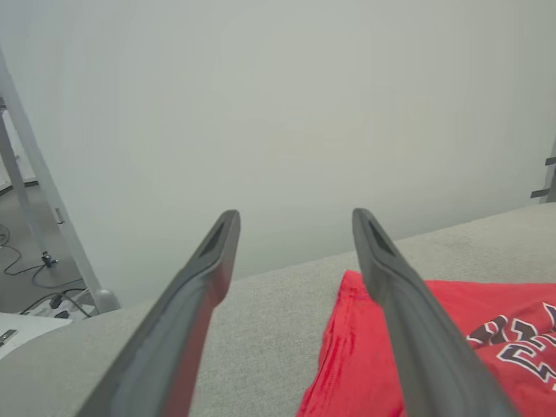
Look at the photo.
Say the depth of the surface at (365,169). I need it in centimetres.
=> 59.9 cm.
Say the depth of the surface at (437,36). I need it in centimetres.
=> 50.8 cm.
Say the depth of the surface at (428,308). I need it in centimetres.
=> 6.8 cm.
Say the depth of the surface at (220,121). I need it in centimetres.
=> 51.1 cm.
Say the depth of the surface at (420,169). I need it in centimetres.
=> 61.6 cm.
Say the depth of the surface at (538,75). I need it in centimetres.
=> 55.4 cm.
